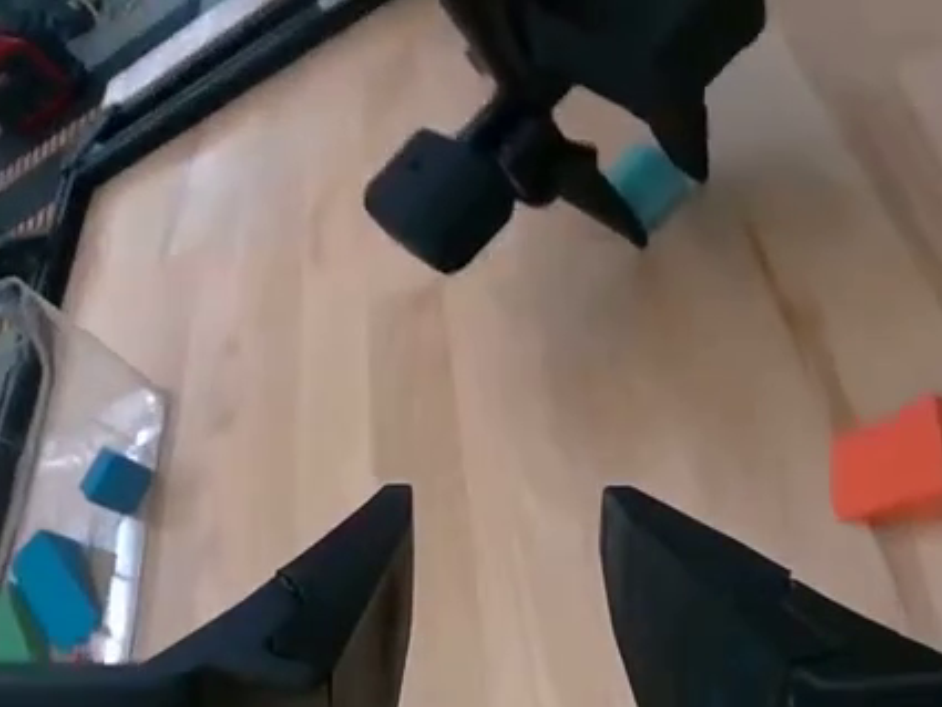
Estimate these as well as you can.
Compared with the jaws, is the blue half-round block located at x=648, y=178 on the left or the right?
Right

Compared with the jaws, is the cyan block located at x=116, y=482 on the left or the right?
Left

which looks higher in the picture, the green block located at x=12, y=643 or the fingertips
The fingertips

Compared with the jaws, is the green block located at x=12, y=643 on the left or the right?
Left

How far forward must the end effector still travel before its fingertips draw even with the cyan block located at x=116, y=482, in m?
0.273m

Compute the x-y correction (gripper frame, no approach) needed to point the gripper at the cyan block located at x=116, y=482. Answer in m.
0.199m left / 0.126m down

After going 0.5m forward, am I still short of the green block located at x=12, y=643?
Nope

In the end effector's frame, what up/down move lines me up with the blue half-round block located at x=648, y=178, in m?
0.042m up

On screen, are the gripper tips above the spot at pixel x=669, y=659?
Yep

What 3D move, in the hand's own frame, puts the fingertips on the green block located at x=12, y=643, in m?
0.251m left / 0.203m down / 0.228m forward

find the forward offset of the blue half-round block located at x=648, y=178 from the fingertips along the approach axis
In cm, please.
22.8cm

